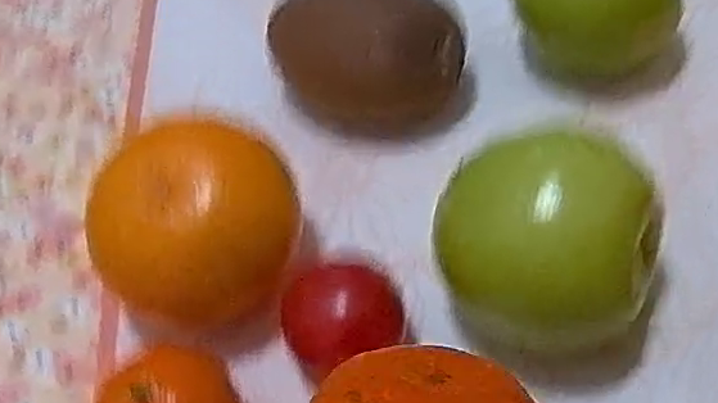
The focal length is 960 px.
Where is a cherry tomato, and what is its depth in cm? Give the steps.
Position in the image: (339, 312)
Opposite edges: (282, 333), (394, 288)
Size in pixels = sqrt((394 - 282)^2 + (333 - 288)^2) = 121 px
Real size: about 2.9 cm
Depth = focal length * real size / size in pixels = 960 * 2.9 / 121 = 23.0 cm
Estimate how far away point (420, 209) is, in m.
0.27
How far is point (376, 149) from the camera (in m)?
0.29
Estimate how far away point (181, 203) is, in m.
0.23
